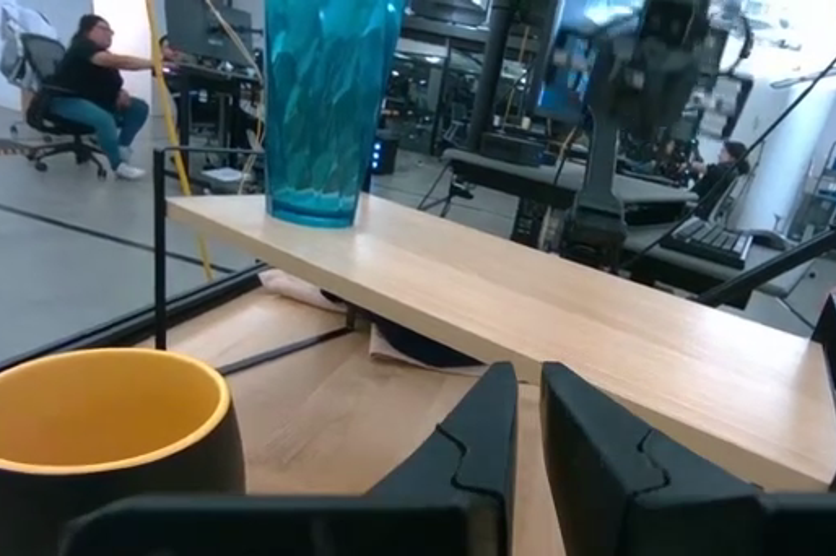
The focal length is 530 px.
Up or down, going by the wrist camera, to point the end effector at the dark mug?
Down.

Need the left-right offset of the dark mug wrt the fingertips. No need to be exact.
18 centimeters left.

How much more forward travel do the fingers need to be level with the dark mug? No need to be exact.
10 centimeters.

